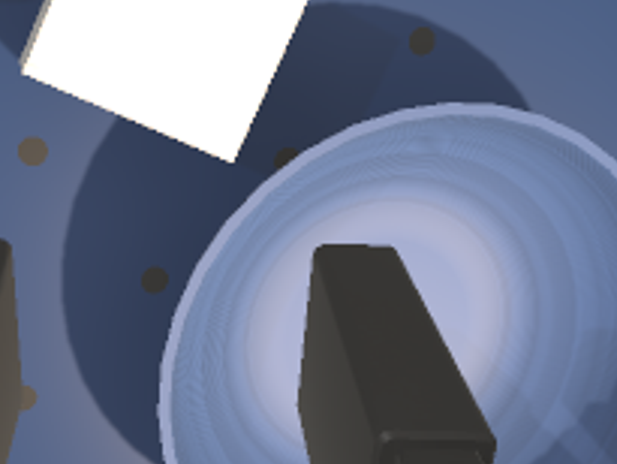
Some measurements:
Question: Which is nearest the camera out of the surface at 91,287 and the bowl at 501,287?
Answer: surface at 91,287

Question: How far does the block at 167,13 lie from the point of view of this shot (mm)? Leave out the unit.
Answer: 183

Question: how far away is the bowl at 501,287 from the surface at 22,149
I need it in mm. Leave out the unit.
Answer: 159

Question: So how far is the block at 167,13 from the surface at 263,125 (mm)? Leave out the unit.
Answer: 62

